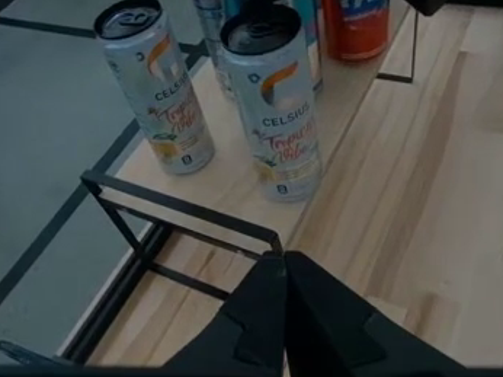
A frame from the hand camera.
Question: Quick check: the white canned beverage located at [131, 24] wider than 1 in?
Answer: yes

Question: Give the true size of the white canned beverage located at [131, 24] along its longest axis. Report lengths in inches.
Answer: 6.1 in

